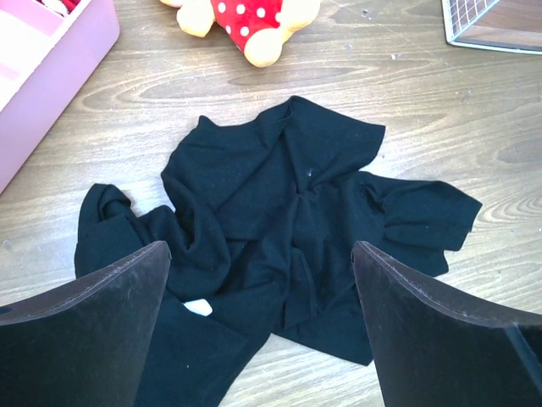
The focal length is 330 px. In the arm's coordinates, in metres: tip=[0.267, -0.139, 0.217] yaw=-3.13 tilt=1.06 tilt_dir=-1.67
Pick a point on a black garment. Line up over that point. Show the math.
Black garment: pixel (273, 201)
Spot straight below the gripper: (232, 259)
Gap right in the image ≈ 0.044 m
Gap up in the image ≈ 0.060 m
Image right, in the arm's axes = (cos(yaw), sin(yaw)) = (cos(-3.13), sin(-3.13)) = (-1.000, -0.012)
Image up, in the arm's axes = (-sin(yaw), cos(yaw)) = (0.012, -1.000)
Move = gap right × image right + gap up × image up = 0.044 × (-1.000, -0.012) + 0.060 × (0.012, -1.000) = (-0.043, -0.061) m
Target = tip + move = (0.267, -0.139) + (-0.043, -0.061) = (0.224, -0.200) m
Length of the move = √((-0.043)² + (-0.061)²) = 0.075 m
Lined up already (within 0.02 m)? 0.075 ≥ 0.02, so no
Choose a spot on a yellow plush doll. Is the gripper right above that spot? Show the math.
Yellow plush doll: pixel (258, 25)
Spot straight below the gripper: (232, 259)
Gap right in the image ≈ 0.020 m
Gap up in the image ≈ 0.229 m
Image right, in the arm's axes = (cos(yaw), sin(yaw)) = (cos(-3.13), sin(-3.13)) = (-1.000, -0.012)
Image up, in the arm's axes = (-sin(yaw), cos(yaw)) = (0.012, -1.000)
Move = gap right × image right + gap up × image up = 0.020 × (-1.000, -0.012) + 0.229 × (0.012, -1.000) = (-0.017, -0.229) m
Target = tip + move = (0.267, -0.139) + (-0.017, -0.229) = (0.250, -0.368) m
Length of the move = √((-0.017)² + (-0.229)²) = 0.230 m
Lined up (within 0.02 m)? 0.230 ≥ 0.02, so no
